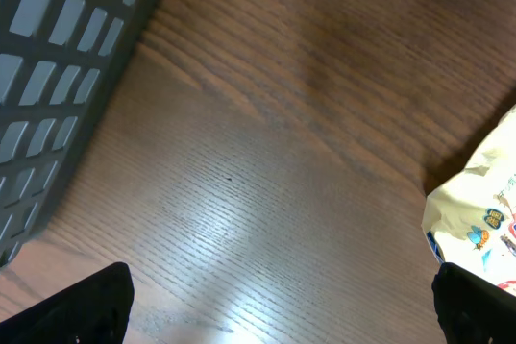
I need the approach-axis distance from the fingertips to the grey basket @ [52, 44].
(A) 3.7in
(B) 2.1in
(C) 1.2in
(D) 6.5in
(A) 3.7in
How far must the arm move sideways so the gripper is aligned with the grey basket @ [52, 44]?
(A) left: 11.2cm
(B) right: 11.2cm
(A) left: 11.2cm
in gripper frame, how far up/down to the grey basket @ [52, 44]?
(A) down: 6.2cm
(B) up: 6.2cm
(B) up: 6.2cm
